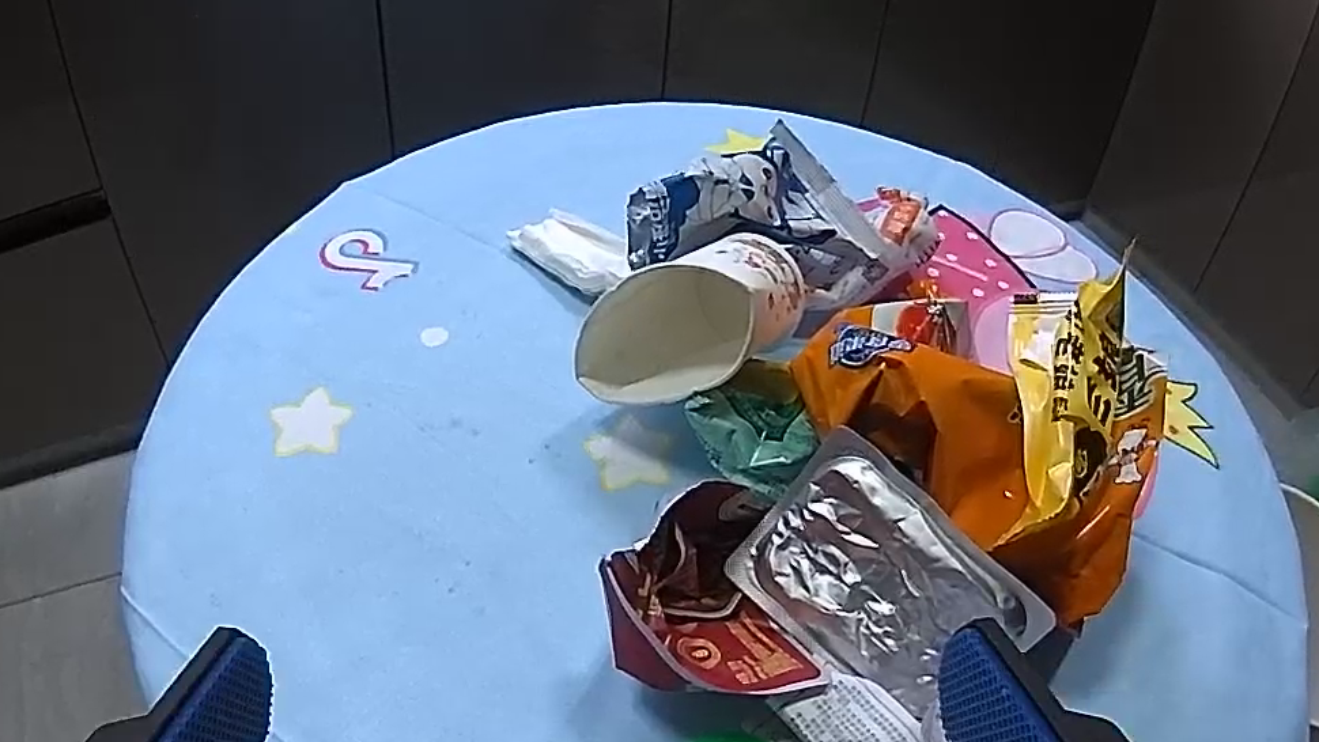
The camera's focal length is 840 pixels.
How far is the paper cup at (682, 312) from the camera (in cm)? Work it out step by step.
Actual size ~ 4.7 cm
Opposite edges: (663, 263), (713, 387)
Apparent size = sqrt((713 - 663)**2 + (387 - 263)**2) = 134 px
Depth = focal length * actual size / apparent size = 840 * 4.7 / 134 = 29.5 cm
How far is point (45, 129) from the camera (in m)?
0.691
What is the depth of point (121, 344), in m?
0.909
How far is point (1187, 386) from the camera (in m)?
0.380
